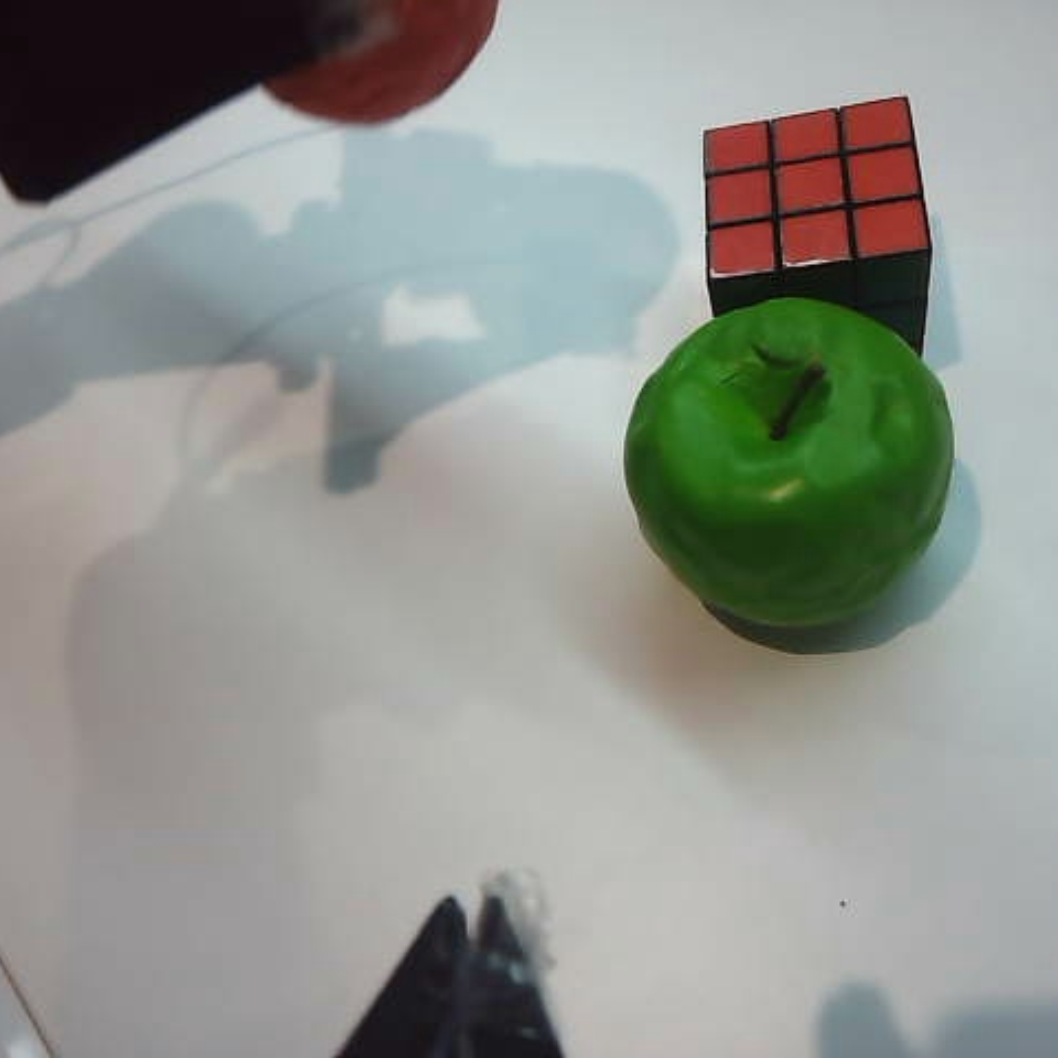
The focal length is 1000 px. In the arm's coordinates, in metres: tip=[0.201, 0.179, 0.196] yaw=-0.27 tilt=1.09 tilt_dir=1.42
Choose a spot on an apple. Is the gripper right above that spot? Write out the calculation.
Apple: at (790, 463)
Spot straight below the gripper: (701, 1034)
Gap right in the image ≈ 0.034 m
Gap up in the image ≈ 0.109 m
Image right, in the arm's axes = (cos(yaw), sin(yaw)) = (cos(-0.27), sin(-0.27)) = (0.964, -0.267)
Image up, in the arm's axes = (-sin(yaw), cos(yaw)) = (0.267, 0.964)
Move = gap right × image right + gap up × image up = 0.034 × (0.964, -0.267) + 0.109 × (0.267, 0.964) = (0.062, 0.096) m
Goal = tip + move = (0.201, 0.179) + (0.062, 0.096) = (0.263, 0.275) m
Distance to move = √(0.062² + 0.096²) = 0.114 m
Lined up (within 0.02 m)? 0.114 ≥ 0.02, so no
